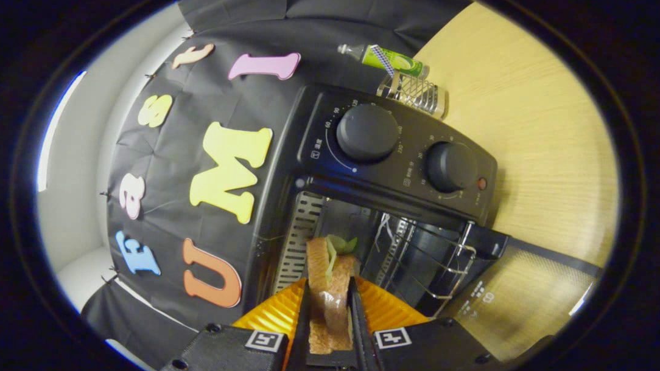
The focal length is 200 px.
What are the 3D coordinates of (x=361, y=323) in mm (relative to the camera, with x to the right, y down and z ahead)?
(15, 72, 67)

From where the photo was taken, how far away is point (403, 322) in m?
0.066

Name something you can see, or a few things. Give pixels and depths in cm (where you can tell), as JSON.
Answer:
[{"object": "open toaster oven", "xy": [385, 162], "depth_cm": 10.9}, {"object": "lowered door", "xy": [519, 295]}, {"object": "sandwich", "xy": [330, 283]}, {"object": "orange plate", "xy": [388, 308], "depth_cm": 8.1}, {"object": "wire rack", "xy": [422, 253]}]

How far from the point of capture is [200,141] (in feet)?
2.148

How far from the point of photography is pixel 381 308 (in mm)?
82

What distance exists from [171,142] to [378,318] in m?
1.004

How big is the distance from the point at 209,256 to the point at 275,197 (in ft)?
2.253

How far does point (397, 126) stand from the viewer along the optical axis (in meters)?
0.098

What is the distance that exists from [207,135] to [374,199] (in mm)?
786

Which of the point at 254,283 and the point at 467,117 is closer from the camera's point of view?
the point at 254,283

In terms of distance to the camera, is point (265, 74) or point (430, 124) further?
point (265, 74)

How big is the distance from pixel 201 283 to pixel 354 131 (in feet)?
2.748

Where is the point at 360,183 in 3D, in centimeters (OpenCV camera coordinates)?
(1.7, -0.1, 10.8)

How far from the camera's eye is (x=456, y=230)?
0.120 metres

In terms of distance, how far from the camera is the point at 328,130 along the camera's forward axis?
4.23 inches

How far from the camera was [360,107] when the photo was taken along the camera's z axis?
96mm

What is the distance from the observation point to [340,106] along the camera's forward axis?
0.358ft

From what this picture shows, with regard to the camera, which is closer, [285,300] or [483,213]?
[285,300]
